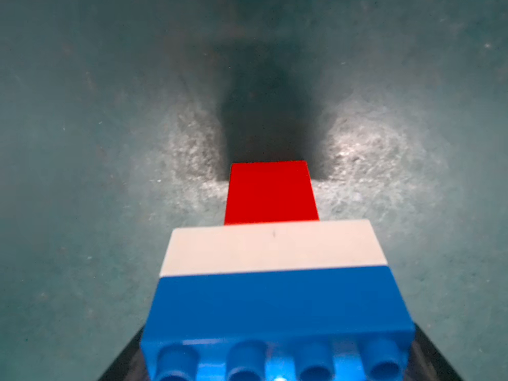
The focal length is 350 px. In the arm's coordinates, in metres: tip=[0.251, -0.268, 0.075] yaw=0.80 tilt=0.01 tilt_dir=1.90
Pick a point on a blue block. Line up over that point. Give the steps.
Blue block: pixel (266, 345)
Where the gripper would land: (275, 351)
Offset right in the picture ≈ -0.002 m
Offset up in the picture ≈ 0.019 m
Picture right, in the arm's axes = (cos(yaw), sin(yaw)) = (cos(0.80), sin(0.80)) = (0.697, 0.717)
Picture up, in the arm's axes = (-sin(yaw), cos(yaw)) = (-0.717, 0.697)
Move = offset right × picture right + offset up × picture up = -0.002 × (0.697, 0.717) + 0.019 × (-0.717, 0.697) = (-0.015, 0.012) m
New position = tip + move = (0.251, -0.268) + (-0.015, 0.012) = (0.236, -0.256) m
Distance to move = √((-0.015)² + 0.012²) = 0.019 m
Lined up to begin with (within 0.02 m)? 0.019 < 0.02, so yes
